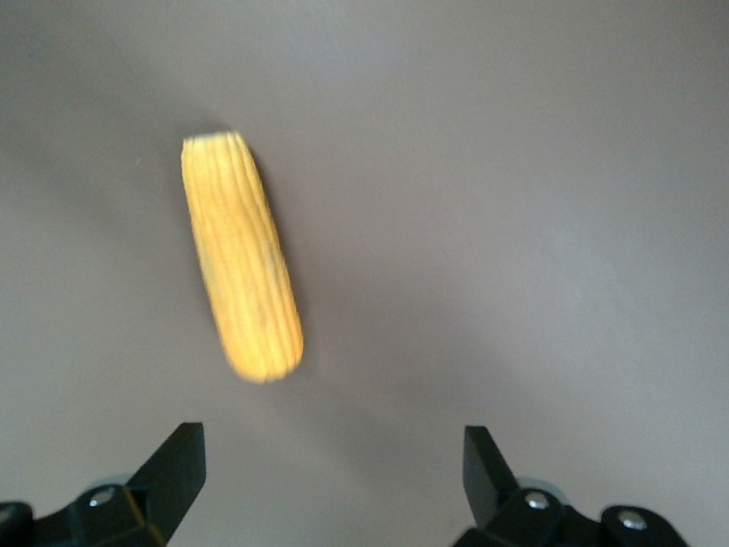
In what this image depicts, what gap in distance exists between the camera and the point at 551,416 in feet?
1.133

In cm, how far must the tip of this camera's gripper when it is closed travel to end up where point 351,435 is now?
19.2

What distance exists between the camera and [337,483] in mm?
358

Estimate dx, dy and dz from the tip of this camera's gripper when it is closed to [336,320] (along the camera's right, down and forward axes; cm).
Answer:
(-1.1, -2.7, 14.9)

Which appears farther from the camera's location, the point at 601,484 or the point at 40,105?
the point at 601,484

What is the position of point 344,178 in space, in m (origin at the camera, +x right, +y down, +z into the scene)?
(-0.015, -0.062, 0.283)

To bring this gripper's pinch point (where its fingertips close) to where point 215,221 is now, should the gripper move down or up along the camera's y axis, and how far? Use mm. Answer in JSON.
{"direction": "up", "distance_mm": 90}

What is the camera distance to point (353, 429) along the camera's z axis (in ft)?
1.123

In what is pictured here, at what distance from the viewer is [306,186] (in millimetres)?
283

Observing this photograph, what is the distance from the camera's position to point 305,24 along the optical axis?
255 mm

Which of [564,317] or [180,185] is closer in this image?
[180,185]

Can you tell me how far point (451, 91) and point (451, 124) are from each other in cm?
1.9

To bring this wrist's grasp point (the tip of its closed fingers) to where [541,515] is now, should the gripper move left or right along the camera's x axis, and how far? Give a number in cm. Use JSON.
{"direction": "right", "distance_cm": 5.0}

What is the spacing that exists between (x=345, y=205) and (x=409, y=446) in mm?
197

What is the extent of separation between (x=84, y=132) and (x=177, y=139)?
0.184 feet

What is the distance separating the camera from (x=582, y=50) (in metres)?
0.264

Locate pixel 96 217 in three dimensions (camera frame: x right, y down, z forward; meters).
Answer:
(-0.176, -0.038, 0.284)

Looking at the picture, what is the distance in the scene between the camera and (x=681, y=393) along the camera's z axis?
343mm

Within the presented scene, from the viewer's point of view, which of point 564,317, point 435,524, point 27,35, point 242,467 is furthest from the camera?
point 435,524

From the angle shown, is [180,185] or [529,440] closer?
[180,185]

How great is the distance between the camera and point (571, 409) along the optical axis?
0.344 metres

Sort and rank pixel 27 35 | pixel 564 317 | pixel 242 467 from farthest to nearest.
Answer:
pixel 242 467 > pixel 564 317 > pixel 27 35

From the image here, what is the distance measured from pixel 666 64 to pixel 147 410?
0.425 meters

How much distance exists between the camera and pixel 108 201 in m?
0.282

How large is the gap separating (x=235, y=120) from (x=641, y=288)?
301mm

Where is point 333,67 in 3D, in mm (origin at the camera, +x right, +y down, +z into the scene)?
(-20, -124, 262)

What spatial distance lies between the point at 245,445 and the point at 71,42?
11.51 inches
